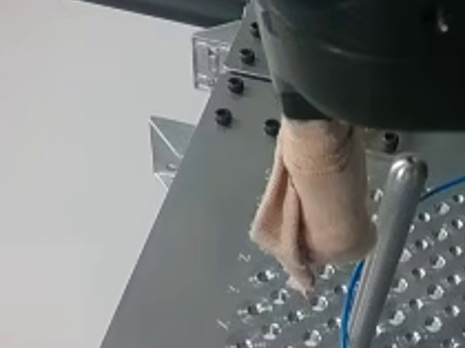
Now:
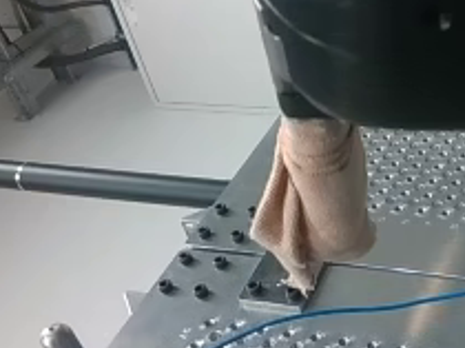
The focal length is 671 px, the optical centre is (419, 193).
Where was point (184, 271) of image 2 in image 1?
[240, 100]
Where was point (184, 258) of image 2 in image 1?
[235, 84]
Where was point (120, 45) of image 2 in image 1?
out of view
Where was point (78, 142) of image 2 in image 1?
out of view
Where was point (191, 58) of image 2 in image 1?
out of view
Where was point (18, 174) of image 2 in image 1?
out of view
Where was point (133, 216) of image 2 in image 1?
out of view
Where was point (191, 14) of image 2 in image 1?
out of view
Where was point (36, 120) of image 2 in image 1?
out of view
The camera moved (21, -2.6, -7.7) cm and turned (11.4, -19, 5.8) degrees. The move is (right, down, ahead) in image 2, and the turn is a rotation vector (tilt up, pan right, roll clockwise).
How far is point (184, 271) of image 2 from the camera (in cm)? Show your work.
Same point in image 1: (240, 100)
Lens distortion: small
With the camera's turn undone = (240, 100) rotated by (-11.4, 19, -5.8) degrees = (466, 243)
Parallax in x = 466 − 184 = 282 px
Pixels from centre = 466 − 419 = 47 px
Depth = (focal length × move right − pixels from centre × move ahead) / parallax = (671 × 21 − 47 × (-7.7)) / 282 = (14091 − (-361.9)) / 282 = 14452.9 / 282 = 51.3 cm
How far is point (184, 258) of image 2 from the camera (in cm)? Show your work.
Same point in image 1: (235, 84)
Lens distortion: small
With the camera's turn undone = (235, 84) rotated by (-11.4, 19, -5.8) degrees = (460, 228)
Parallax in x = 460 − 184 = 276 px
Pixels from centre = 460 − 419 = 41 px
Depth = (focal length × move right − pixels from centre × move ahead) / parallax = (671 × 21 − 41 × (-7.7)) / 276 = (14091 − (-315.7)) / 276 = 14406.7 / 276 = 52.2 cm
